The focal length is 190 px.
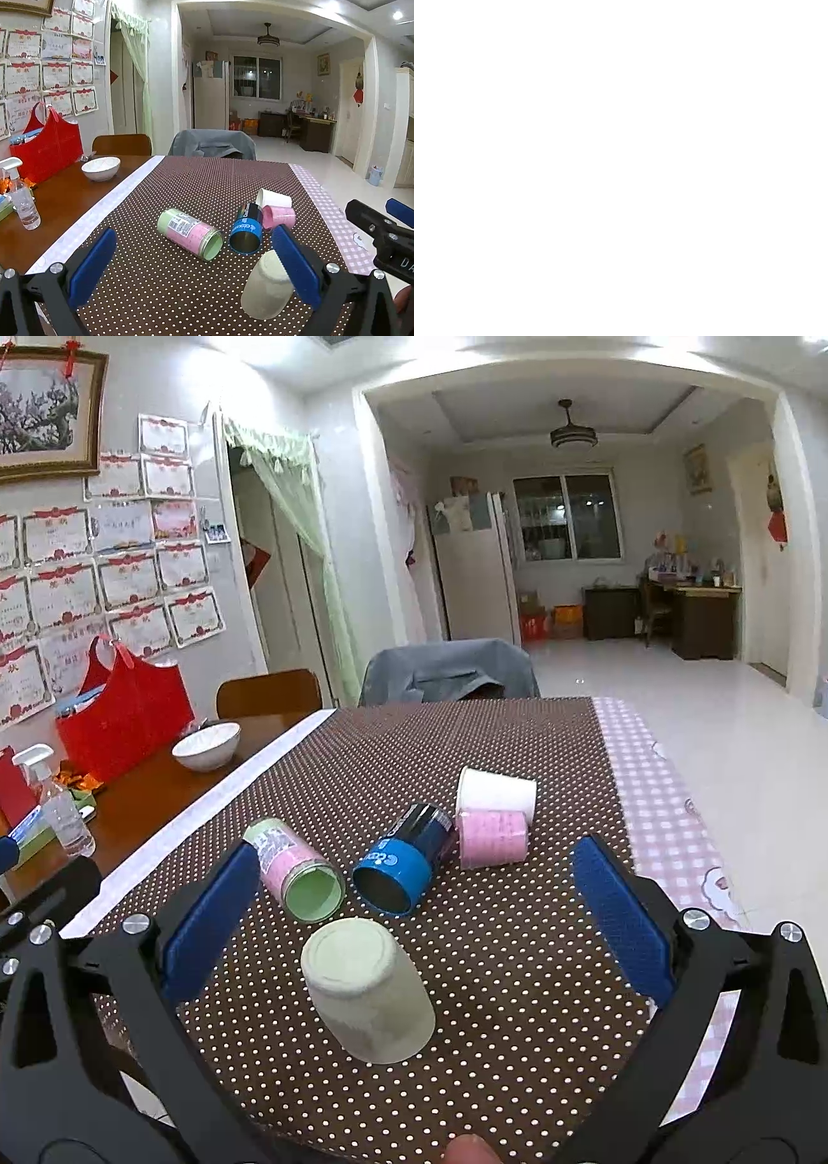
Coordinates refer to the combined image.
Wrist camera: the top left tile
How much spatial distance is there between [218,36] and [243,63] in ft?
3.19

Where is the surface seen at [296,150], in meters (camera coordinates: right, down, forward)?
(1.865, -0.373, 3.662)

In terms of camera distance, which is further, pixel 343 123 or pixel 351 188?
pixel 343 123

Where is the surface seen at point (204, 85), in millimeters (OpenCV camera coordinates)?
(-27, -1686, 3657)

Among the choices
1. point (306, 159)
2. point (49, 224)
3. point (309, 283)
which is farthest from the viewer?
point (306, 159)

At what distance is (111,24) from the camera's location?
131.3cm

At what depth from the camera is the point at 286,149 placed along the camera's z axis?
3.71m

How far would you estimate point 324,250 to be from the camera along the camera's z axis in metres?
0.35

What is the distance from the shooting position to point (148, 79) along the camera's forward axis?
2.23 m

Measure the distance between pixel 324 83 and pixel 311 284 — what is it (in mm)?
4892

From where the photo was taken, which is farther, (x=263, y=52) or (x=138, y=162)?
(x=263, y=52)

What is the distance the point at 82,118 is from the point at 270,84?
15.315 ft

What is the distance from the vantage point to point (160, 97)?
232.4 centimetres

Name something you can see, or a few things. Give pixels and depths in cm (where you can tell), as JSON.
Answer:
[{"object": "spray bottle", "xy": [21, 195]}, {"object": "white bowl", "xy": [100, 167]}, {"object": "red bag", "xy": [46, 149], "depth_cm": 65.6}, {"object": "grey cover", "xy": [211, 143], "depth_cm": 113.7}]

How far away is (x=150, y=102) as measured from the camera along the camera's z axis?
2.31 m

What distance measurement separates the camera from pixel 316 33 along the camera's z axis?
9.092 ft

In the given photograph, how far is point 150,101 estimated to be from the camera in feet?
7.61

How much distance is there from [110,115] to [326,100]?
4352 mm
